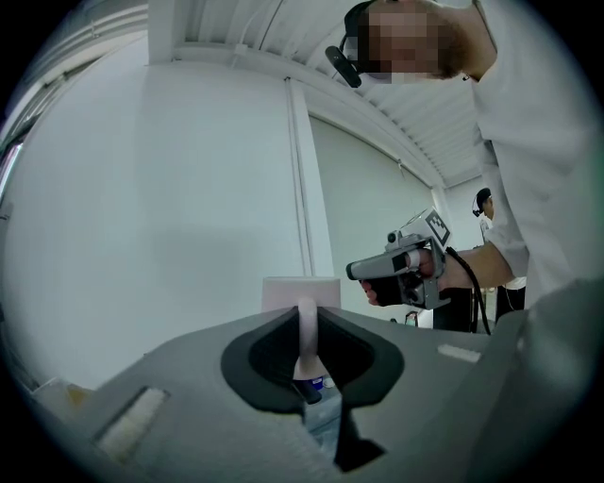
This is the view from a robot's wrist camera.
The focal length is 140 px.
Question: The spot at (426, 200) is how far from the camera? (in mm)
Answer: 2172 millimeters

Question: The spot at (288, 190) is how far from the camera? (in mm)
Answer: 608 millimeters

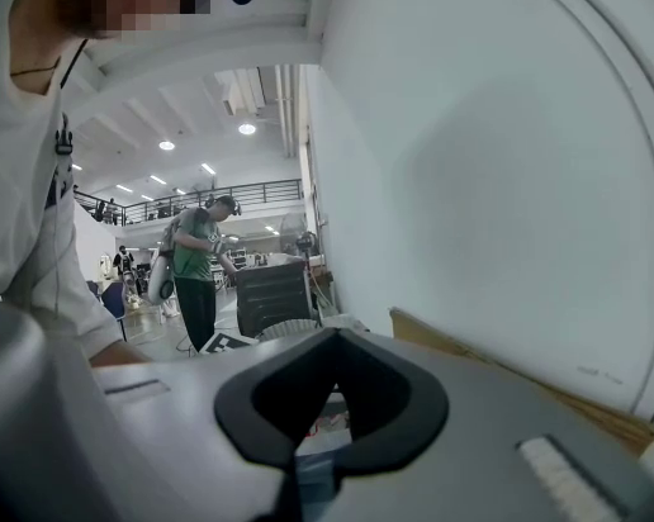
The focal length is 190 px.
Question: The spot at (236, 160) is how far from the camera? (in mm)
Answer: 5116 millimeters

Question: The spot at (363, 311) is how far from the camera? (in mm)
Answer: 1019 millimeters

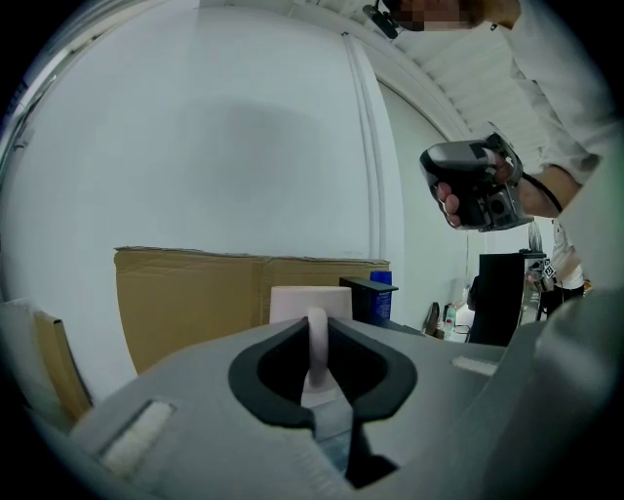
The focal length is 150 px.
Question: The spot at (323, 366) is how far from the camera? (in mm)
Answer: 96 millimeters

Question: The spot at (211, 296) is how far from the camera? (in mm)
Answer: 219 millimeters

